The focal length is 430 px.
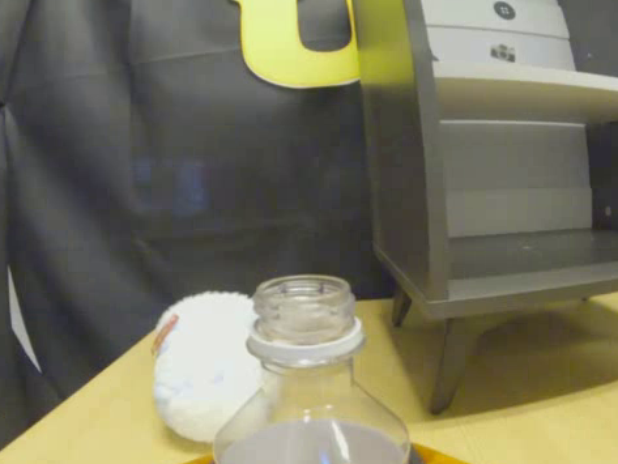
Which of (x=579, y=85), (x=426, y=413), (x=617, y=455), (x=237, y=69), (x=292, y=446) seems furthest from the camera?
(x=237, y=69)

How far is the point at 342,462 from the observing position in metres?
0.094

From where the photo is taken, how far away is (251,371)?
0.319 meters

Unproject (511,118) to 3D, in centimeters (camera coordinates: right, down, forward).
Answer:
(28.2, -18.4, 51.7)

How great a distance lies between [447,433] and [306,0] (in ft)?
2.732

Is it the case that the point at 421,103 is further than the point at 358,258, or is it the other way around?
the point at 358,258

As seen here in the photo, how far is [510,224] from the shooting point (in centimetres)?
56.7

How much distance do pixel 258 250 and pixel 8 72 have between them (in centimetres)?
72.3

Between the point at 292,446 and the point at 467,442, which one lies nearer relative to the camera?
the point at 292,446

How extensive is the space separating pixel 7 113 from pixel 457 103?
86.7 centimetres

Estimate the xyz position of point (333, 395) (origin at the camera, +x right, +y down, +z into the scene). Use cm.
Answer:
(0.7, 5.0, 10.6)

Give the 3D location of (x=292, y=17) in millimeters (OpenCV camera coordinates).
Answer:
(-34, -473, 711)

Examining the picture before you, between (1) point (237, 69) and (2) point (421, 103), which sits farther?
(1) point (237, 69)

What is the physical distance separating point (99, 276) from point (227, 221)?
28.7 centimetres

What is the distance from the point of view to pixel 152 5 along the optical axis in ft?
2.360

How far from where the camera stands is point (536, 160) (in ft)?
1.820

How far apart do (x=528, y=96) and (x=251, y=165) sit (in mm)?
499

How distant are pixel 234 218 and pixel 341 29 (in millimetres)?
458

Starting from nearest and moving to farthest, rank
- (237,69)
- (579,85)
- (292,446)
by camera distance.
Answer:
1. (292,446)
2. (579,85)
3. (237,69)

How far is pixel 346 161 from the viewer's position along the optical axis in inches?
28.57

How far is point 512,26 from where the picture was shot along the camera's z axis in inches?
21.61

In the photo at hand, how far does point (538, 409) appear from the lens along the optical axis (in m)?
0.312

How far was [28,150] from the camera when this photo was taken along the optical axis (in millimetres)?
712
